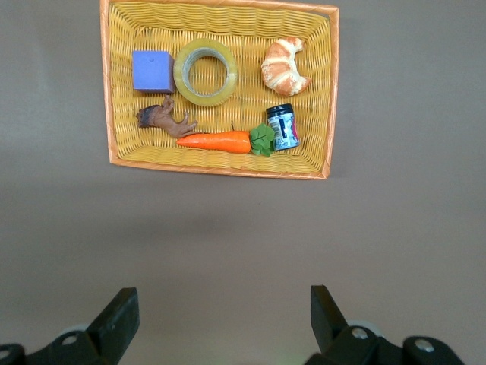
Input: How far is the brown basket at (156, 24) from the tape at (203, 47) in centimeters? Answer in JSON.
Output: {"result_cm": 10.7}
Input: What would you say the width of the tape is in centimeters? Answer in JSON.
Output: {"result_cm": 11.0}
